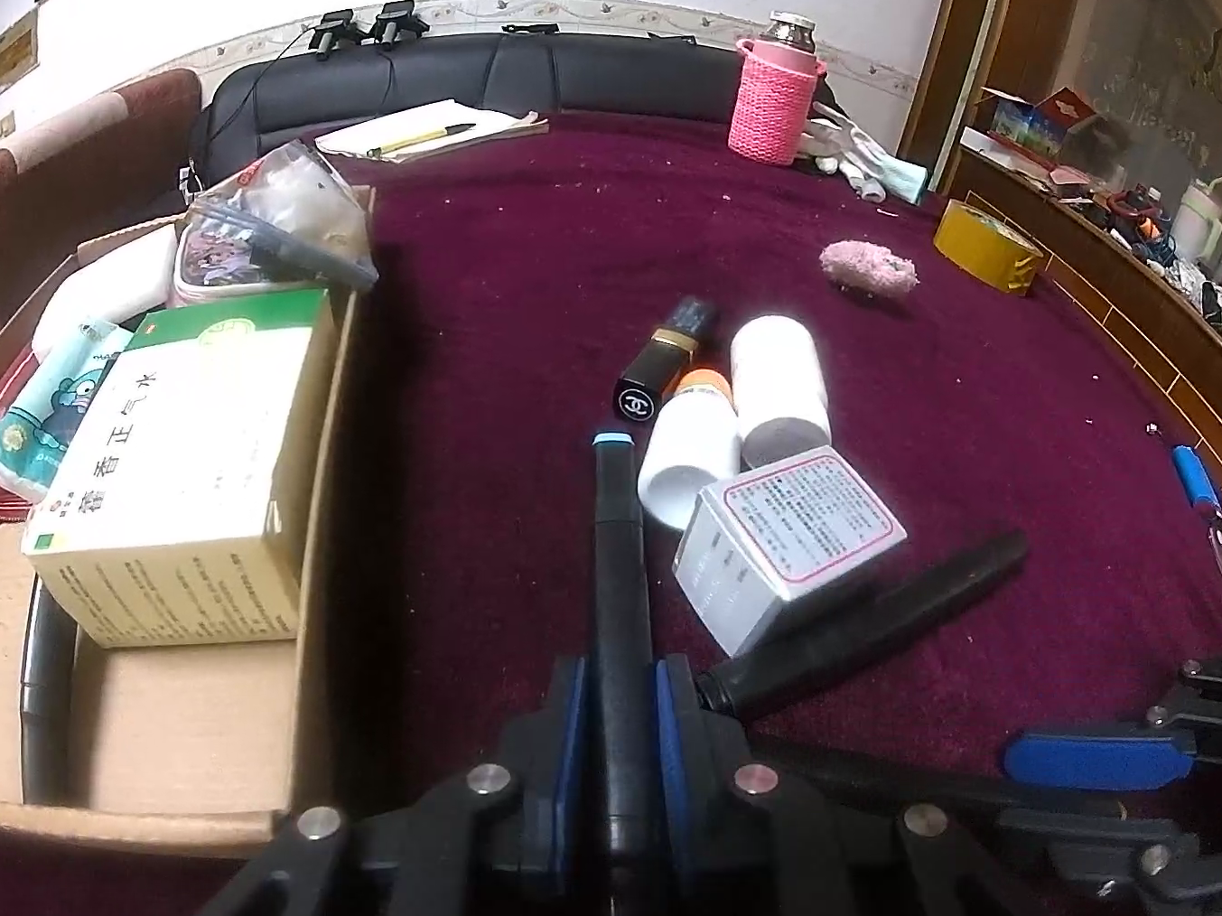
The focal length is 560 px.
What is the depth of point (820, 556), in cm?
12.3
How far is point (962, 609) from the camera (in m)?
0.157
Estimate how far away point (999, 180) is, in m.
0.934
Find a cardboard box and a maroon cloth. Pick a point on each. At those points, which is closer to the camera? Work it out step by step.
Cardboard box: pixel (776, 546), depth: about 12.3 cm
Maroon cloth: pixel (530, 261), depth: about 26.6 cm
Compare the depths: 12.3 < 26.6
Closer to the camera: cardboard box
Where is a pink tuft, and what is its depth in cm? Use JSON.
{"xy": [856, 265], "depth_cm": 27.3}
